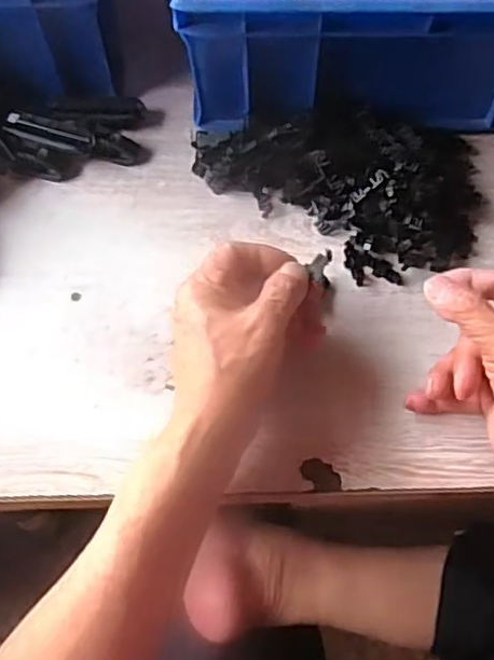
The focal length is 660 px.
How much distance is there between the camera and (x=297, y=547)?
577mm

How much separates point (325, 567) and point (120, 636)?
268 mm

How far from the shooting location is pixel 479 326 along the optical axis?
363mm

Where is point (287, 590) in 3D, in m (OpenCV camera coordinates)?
(0.034, 0.213, 0.547)

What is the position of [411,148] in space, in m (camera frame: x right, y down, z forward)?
(0.121, -0.134, 0.479)

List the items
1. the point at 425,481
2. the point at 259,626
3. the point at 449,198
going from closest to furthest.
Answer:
the point at 425,481
the point at 449,198
the point at 259,626

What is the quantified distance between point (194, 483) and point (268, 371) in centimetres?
7.3

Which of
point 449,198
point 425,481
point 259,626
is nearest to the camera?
point 425,481

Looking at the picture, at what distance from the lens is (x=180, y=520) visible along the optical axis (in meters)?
0.360

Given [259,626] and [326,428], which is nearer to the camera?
[326,428]

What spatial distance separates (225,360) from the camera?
36.3cm

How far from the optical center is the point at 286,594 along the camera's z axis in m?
0.545

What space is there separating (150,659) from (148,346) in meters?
0.191

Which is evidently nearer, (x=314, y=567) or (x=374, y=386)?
(x=374, y=386)

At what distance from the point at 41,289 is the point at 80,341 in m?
0.051

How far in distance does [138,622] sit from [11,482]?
130 mm

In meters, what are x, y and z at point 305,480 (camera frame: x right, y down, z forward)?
(0.037, 0.094, 0.414)

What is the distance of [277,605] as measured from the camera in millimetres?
539

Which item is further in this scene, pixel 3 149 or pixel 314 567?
pixel 314 567

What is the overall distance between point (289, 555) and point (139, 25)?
0.476m

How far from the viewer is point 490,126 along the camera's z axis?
20.49 inches

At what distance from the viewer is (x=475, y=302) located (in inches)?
14.42

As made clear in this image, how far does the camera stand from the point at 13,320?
47.0cm
